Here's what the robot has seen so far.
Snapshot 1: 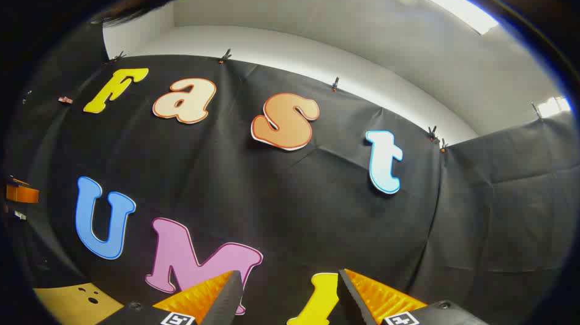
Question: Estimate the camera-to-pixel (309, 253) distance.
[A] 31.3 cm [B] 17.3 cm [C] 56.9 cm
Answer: C

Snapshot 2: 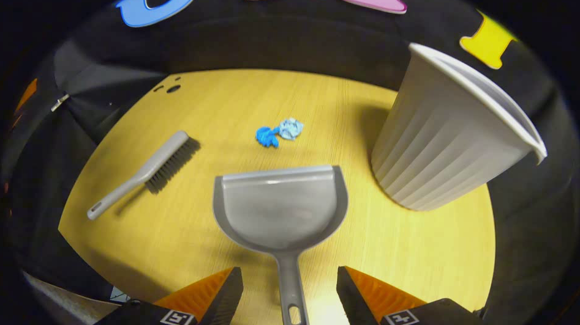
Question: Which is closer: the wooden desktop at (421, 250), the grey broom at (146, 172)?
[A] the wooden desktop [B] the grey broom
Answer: A

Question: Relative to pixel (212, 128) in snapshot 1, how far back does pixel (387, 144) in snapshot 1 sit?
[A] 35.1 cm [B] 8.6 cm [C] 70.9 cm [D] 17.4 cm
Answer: D

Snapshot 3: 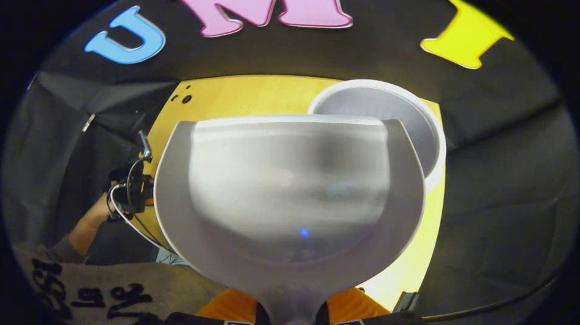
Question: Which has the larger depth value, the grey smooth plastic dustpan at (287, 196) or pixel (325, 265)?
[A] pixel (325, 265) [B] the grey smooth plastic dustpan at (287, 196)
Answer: B

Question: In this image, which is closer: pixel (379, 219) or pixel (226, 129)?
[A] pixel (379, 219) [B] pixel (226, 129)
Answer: A

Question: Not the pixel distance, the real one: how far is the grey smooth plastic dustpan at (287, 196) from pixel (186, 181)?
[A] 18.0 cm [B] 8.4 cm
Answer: B

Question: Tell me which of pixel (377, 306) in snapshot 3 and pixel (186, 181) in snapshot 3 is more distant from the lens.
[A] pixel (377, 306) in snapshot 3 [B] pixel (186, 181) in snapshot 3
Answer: B

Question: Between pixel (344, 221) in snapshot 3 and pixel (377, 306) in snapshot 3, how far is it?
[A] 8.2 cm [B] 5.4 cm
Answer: A

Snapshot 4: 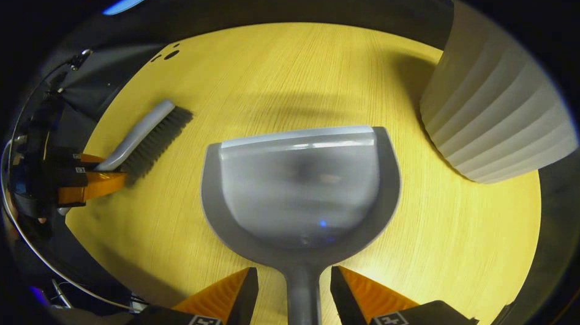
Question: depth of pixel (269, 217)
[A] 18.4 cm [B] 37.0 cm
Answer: A

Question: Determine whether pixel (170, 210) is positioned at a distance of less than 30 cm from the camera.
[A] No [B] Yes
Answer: B

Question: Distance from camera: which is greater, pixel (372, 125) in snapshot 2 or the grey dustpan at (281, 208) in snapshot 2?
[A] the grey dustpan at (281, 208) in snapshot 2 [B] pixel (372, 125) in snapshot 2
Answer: B

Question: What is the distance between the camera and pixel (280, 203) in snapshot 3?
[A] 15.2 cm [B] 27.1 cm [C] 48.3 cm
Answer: A

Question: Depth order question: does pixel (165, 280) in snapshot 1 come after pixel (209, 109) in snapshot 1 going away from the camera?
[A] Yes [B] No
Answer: B

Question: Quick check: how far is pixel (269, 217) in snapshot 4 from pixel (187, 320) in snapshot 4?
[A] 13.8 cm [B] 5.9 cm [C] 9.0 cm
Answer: A

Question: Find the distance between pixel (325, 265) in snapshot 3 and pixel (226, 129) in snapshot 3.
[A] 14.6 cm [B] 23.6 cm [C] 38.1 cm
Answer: A

